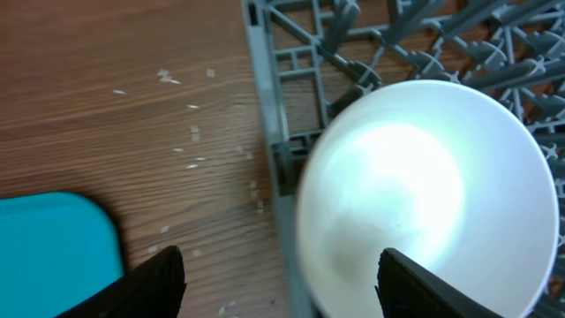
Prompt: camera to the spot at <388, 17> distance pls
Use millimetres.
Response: Looks like 254 millimetres.

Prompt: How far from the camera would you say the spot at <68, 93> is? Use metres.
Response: Maybe 0.260 metres.

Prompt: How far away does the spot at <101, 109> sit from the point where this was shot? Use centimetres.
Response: Somewhere near 26.1 centimetres.

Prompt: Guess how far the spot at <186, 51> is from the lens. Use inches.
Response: Looks like 10.3 inches.

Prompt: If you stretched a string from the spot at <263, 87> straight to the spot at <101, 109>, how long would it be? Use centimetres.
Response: They're about 18.4 centimetres apart.

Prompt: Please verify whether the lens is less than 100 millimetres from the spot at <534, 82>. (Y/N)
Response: N

